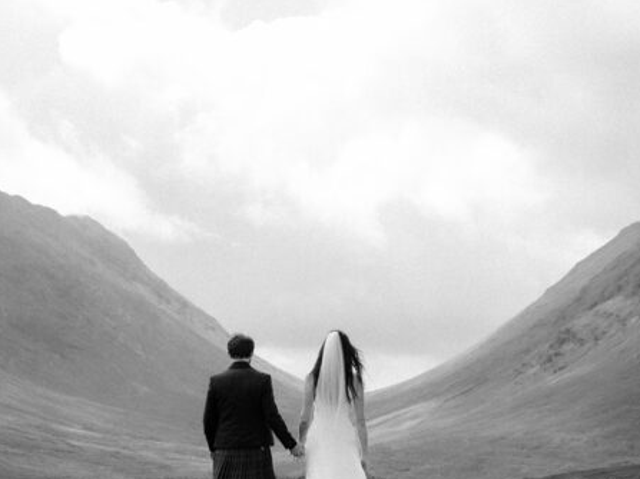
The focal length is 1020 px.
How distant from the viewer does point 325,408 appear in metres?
16.3

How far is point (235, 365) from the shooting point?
17157mm

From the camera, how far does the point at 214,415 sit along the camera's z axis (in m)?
16.9

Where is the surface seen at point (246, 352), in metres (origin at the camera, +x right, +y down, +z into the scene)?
(-1.21, 1.89, 16.98)

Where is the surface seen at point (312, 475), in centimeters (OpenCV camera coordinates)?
(-11, 365, 1585)

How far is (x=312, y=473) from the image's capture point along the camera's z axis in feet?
52.1

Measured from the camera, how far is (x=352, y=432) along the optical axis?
16.1 m

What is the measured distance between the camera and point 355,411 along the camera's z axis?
16335mm

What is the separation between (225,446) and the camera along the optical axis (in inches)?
649

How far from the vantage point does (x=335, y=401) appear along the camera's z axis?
1624 cm

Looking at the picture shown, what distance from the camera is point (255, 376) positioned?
17148 mm
